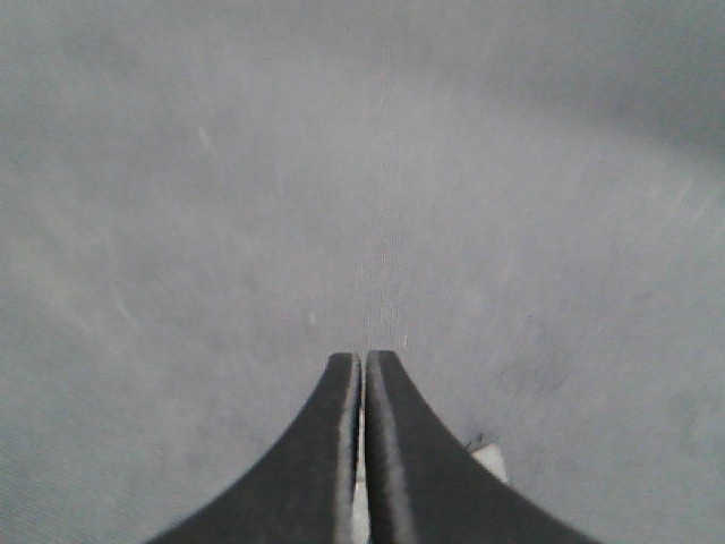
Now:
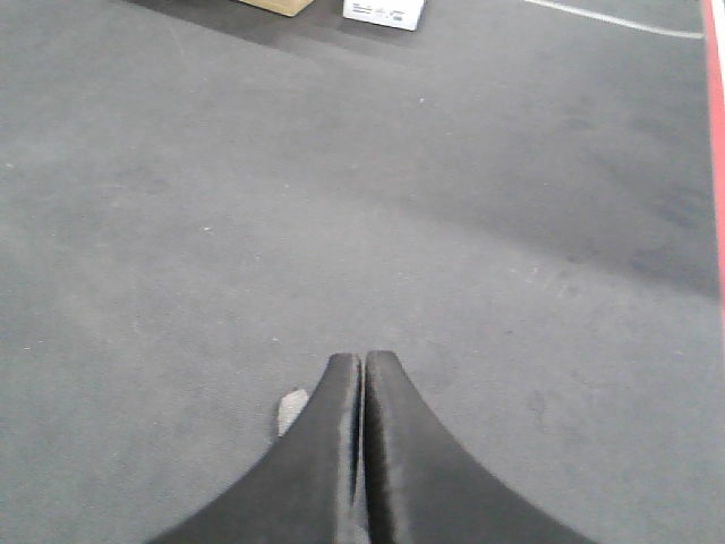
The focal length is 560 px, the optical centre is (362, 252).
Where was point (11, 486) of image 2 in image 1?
out of view
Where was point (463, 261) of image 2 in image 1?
[578, 181]
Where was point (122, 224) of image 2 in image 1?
[89, 140]
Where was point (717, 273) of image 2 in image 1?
out of view
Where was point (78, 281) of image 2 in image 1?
[37, 234]
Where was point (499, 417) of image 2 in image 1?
[630, 433]
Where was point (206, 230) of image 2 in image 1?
[207, 145]
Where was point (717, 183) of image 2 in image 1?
out of view
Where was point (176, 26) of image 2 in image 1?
out of view
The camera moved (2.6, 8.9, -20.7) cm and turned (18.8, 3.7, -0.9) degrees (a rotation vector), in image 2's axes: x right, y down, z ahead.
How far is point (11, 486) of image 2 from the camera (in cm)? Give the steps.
Match in image 1: out of view, so can't triangulate
Estimated depth ≈ 46.8 cm
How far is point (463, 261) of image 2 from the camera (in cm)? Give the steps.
Match in image 1: (578, 181)
Lens distortion: small
Without the rotation = (578, 181) rotated by (-18.8, -3.7, 0.9) degrees = (539, 369)
Parallax in y = 369 − 261 = 108 px
Pixels from centre = 369 − 252 = 117 px
Depth = (focal length × move down − pixels from centre × move ahead) ÷ parallax = (560 × 8.9 − 117 × (-20.7)) ÷ 108 = (4984 − (-2421.9)) ÷ 108 = 7405.9 ÷ 108 = 68.6 cm
